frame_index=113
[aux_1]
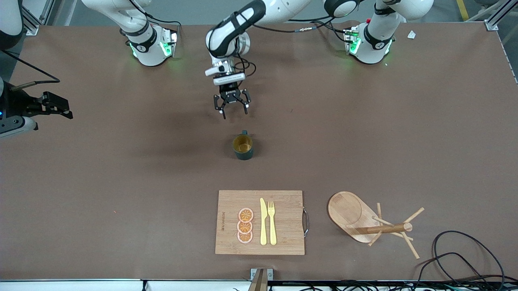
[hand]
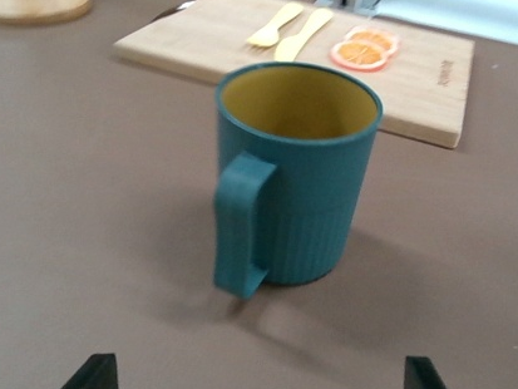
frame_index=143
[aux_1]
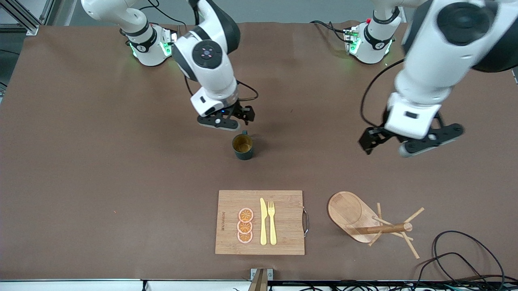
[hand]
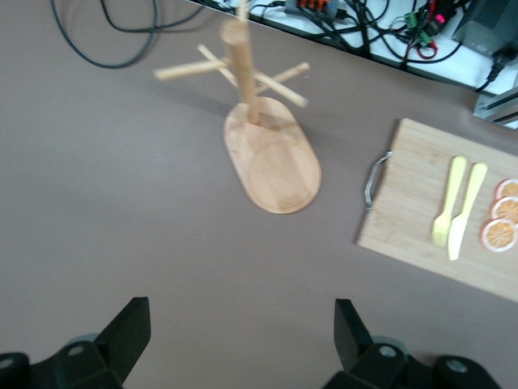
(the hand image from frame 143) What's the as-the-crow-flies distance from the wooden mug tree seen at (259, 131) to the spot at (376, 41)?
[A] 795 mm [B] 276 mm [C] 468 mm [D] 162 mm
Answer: B
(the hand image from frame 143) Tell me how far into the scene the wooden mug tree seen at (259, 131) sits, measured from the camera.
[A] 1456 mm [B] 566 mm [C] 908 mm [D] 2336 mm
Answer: B
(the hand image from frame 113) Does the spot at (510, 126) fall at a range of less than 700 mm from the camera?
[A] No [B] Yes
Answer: B
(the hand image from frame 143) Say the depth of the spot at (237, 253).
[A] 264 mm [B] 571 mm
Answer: B
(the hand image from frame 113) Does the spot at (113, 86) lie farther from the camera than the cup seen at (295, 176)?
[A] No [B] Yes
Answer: B
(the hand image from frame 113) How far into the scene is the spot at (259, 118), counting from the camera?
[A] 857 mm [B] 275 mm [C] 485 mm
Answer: B
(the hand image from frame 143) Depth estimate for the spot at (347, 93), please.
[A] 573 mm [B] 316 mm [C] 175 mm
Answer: A
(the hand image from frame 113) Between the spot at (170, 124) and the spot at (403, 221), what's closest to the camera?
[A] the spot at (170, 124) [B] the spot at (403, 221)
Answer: B
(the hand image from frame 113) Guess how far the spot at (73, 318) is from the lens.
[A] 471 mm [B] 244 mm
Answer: B
